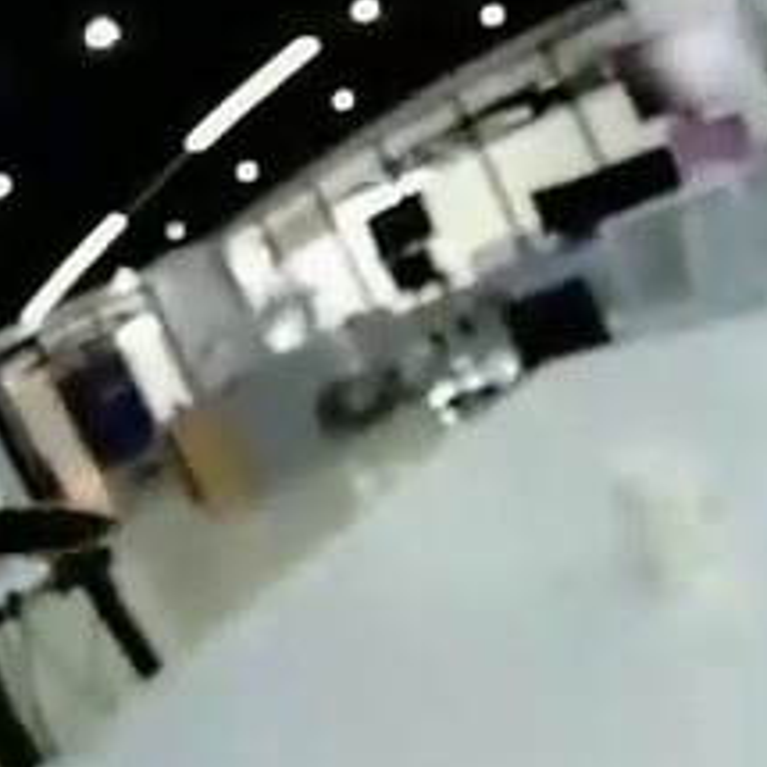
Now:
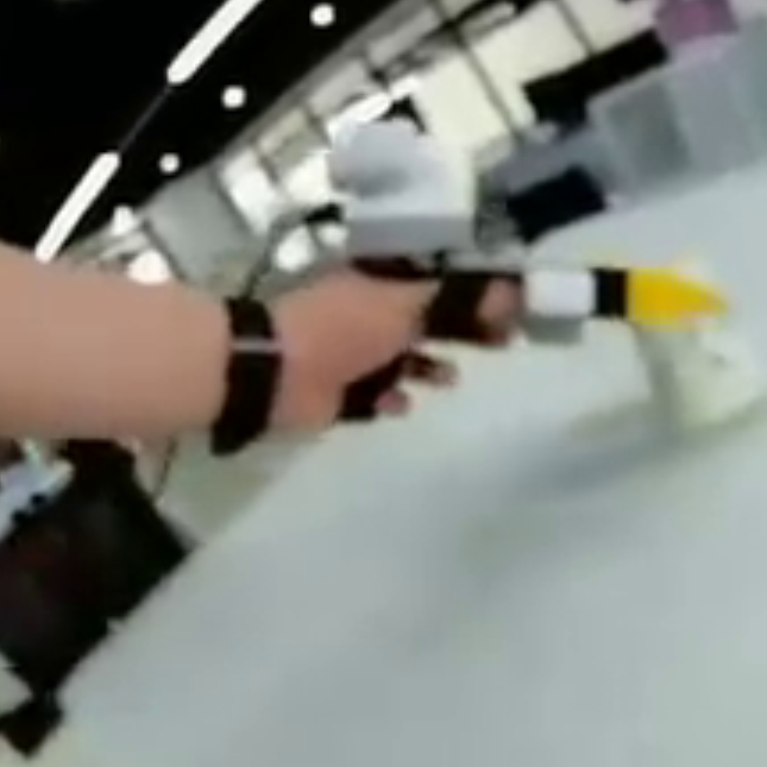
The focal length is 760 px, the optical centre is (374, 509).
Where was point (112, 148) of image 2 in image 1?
[121, 208]
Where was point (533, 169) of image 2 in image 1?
[535, 276]
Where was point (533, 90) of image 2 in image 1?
[541, 198]
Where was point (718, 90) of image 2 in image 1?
[728, 223]
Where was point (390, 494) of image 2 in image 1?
[367, 642]
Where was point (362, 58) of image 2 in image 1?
[376, 148]
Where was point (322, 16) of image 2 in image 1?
[343, 101]
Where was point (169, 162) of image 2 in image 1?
[175, 229]
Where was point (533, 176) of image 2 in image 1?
[535, 284]
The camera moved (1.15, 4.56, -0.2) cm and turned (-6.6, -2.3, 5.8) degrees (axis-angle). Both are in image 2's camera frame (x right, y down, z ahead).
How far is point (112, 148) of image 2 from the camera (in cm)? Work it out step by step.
Same point in image 1: (121, 208)
Lens distortion: too large to triangulate
Estimated depth ≈ 484.4 cm
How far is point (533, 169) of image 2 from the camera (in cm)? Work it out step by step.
Same point in image 1: (535, 276)
Lens distortion: too large to triangulate
Estimated depth ≈ 417.8 cm
